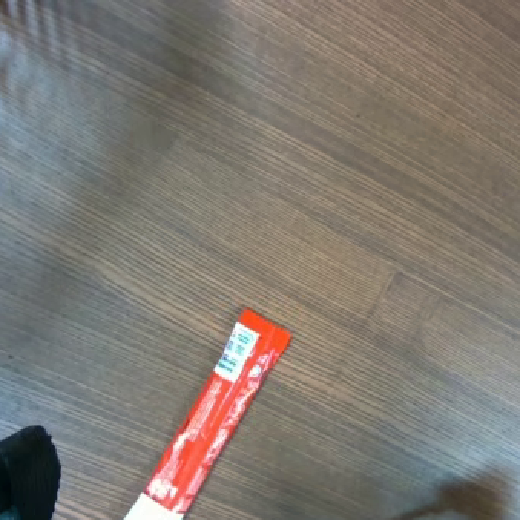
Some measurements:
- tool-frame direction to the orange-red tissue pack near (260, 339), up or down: down
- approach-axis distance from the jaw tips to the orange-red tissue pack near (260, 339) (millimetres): 194
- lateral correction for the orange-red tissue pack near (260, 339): left
